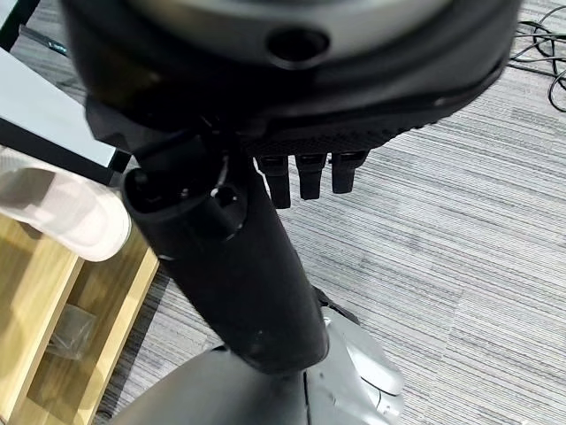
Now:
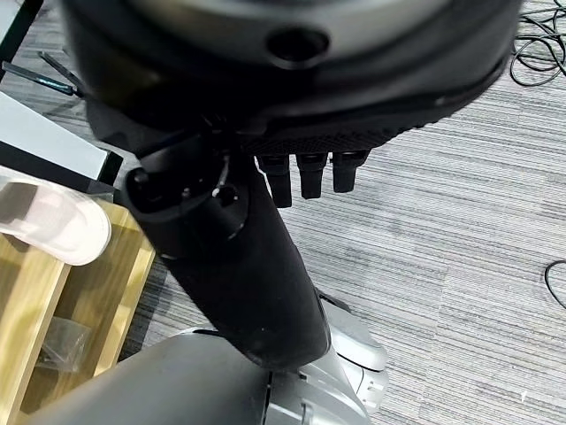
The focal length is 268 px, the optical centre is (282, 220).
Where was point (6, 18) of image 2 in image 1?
out of view
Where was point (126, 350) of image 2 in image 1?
[130, 339]
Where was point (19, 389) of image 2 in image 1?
[24, 380]
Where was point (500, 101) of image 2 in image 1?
[536, 124]
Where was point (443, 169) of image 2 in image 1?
[469, 188]
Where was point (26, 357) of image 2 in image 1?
[33, 349]
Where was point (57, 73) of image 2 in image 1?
hidden
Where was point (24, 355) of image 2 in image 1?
[31, 347]
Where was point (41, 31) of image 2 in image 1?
out of view
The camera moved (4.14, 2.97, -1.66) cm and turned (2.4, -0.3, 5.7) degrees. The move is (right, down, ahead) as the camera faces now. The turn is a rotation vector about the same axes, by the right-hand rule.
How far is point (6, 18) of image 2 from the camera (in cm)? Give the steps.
In image 1: out of view, so can't triangulate
Depth ≈ 87.8 cm
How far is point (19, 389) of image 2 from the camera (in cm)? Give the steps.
In image 1: (24, 380)
Lens distortion: small
With the camera's turn undone = (24, 380) rotated by (-2.4, 0.3, -5.7) degrees = (37, 420)
Parallax in y = 420 - 389 = 31 px
Pixels from centre = 420 - 220 = 200 px
Depth = (focal length * move down - pixels from centre * move ahead) / parallax = (268 * 2.97 - 200 * (-1.66)) / 31 = (795.96 - (-332)) / 31 = 1127.96 / 31 = 36.4 cm
